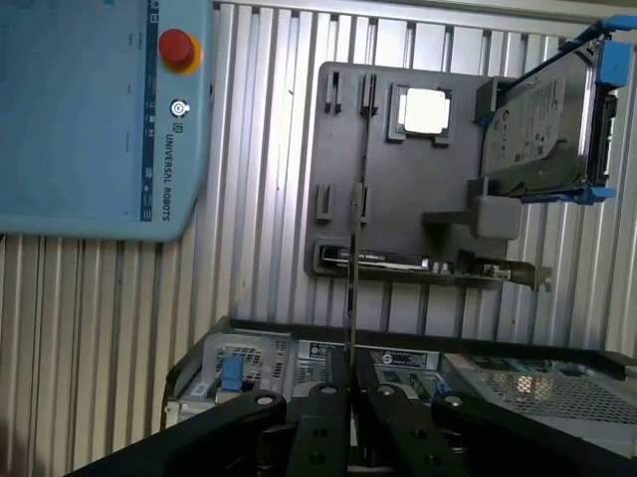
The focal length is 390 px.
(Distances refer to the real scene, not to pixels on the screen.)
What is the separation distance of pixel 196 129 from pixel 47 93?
0.478 ft

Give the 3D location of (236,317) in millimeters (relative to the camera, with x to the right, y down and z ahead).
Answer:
(-84, 77, 406)

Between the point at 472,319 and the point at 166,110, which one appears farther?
the point at 472,319

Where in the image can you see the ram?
(356, 239)

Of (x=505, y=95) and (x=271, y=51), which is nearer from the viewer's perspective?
(x=505, y=95)

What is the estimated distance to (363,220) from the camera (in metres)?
0.376

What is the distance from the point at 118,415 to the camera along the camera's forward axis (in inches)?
16.03

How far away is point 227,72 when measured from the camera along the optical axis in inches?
15.60

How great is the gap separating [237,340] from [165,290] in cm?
16.9

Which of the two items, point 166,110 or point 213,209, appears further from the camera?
point 213,209

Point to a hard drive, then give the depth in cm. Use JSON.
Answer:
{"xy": [543, 129], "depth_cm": 29.5}

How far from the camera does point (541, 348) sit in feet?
1.301

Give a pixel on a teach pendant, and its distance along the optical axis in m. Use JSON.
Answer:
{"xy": [99, 119], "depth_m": 0.363}

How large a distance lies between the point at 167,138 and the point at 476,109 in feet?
0.992

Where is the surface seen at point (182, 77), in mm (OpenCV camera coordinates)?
(-123, -151, 354)

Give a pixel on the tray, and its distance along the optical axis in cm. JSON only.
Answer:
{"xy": [418, 199], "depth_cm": 39.9}

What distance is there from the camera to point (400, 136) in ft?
1.262

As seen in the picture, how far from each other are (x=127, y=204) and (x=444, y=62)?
34.8 centimetres

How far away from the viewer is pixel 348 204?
0.398m

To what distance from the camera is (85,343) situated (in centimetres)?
40.2

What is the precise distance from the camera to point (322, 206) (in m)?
0.389
